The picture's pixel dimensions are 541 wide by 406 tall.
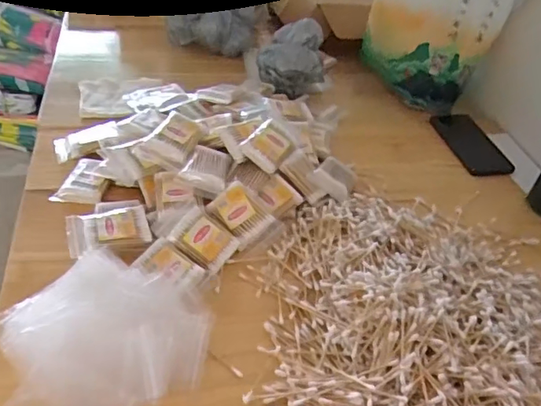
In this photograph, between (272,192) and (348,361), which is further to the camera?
(272,192)

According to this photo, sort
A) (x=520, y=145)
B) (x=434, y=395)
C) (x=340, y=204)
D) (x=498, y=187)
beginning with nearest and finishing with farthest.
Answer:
(x=434, y=395)
(x=340, y=204)
(x=498, y=187)
(x=520, y=145)

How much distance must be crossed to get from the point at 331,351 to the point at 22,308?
0.308 m

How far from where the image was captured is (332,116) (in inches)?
32.98

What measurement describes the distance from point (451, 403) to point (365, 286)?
0.132m

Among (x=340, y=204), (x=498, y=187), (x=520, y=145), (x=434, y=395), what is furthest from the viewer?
(x=520, y=145)

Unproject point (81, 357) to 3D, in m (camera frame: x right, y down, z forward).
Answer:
(-0.173, 0.141, 0.474)

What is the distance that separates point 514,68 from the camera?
0.813 metres

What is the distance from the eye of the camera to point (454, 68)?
843 millimetres

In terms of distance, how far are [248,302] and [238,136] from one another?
223mm

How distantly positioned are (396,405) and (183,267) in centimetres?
25.7

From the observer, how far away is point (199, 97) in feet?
2.473

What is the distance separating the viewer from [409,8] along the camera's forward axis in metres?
0.841

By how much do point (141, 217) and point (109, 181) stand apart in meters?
0.100

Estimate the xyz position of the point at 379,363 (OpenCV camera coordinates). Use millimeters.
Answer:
(106, 155, 501)

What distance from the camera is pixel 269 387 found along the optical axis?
0.488m

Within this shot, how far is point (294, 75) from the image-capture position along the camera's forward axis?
2.858ft

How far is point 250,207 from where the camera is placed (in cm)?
62.2

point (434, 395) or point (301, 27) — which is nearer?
point (434, 395)

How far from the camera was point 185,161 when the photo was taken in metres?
0.645

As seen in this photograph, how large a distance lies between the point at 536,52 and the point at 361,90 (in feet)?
1.099

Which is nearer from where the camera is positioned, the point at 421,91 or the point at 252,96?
the point at 252,96

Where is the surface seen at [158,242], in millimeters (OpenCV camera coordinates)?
(-127, 45, 588)
